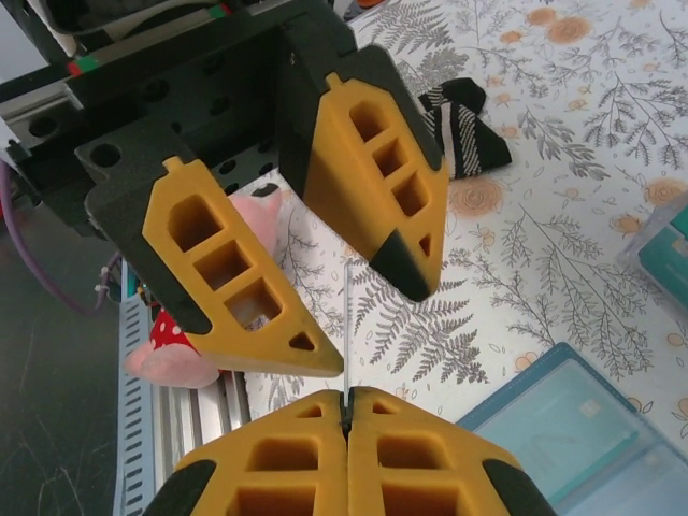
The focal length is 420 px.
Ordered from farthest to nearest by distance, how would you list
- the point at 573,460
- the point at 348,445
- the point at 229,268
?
the point at 573,460
the point at 229,268
the point at 348,445

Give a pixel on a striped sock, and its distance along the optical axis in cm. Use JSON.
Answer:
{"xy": [462, 133], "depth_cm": 40.1}

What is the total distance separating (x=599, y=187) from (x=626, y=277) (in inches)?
3.25

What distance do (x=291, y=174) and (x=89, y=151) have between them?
7.3cm

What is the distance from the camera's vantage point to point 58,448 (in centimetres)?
41.5

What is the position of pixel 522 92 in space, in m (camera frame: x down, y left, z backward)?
(-0.163, -0.177, -0.419)

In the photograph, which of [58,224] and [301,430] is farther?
[58,224]

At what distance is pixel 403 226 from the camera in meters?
0.12

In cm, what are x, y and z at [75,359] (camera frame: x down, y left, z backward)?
(11.4, 30.0, -46.7)

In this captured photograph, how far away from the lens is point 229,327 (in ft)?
0.31

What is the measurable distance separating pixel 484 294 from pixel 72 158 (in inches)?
11.58

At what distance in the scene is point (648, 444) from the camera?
24.8 cm

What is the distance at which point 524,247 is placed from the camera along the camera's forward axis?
1.117 feet

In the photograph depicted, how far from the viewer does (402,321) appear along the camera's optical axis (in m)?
0.35

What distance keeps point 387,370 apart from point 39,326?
0.45m

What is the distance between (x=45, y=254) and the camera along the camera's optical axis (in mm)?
591

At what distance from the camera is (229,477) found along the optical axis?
2.34 inches

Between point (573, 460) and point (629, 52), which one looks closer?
point (573, 460)
